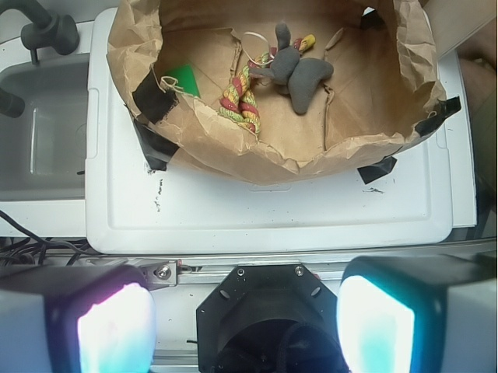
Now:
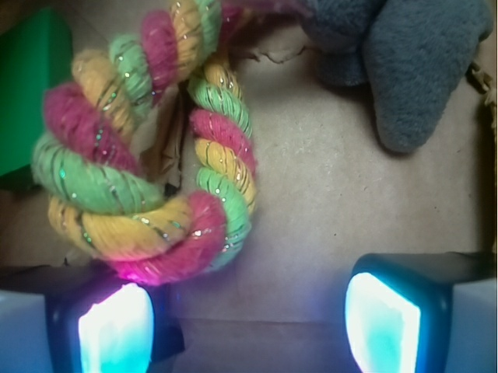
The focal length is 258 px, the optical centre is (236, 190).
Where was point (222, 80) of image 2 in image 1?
[249, 94]
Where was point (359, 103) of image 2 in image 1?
[289, 98]
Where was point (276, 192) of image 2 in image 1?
[264, 126]
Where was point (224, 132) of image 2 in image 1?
[251, 108]
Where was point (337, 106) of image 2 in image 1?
[282, 99]
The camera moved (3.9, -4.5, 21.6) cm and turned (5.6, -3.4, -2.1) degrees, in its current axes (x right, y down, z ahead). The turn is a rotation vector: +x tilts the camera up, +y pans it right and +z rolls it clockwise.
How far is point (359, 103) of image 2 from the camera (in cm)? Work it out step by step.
Same point in image 1: (289, 98)
Lens distortion: small
With the camera's turn undone = (289, 98) rotated by (-5.6, 3.4, 2.1) degrees = (306, 127)
Parallax in x = 306 - 359 = -53 px
Pixels from centre = 306 - 236 = 70 px
Depth = (focal length · move right - pixels from centre · move ahead) / parallax = (258 · 3.9 - 70 · 21.6) / (-53) = (1006.2 - 1512) / (-53) = -505.8 / (-53) = 9.5 cm
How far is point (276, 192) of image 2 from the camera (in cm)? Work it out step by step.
Same point in image 1: (264, 126)
Lens distortion: small
With the camera's turn undone = (264, 126) rotated by (-5.6, 3.4, 2.1) degrees = (281, 153)
Parallax in y = 153 - 192 = -39 px
Pixels from centre = 153 - 190 = -37 px
Depth = (focal length · move down - pixels from centre · move ahead) / parallax = (258 · (-4.5) - (-37) · 21.6) / (-39) = (-1161 - (-799.2)) / (-39) = -361.8 / (-39) = 9.3 cm
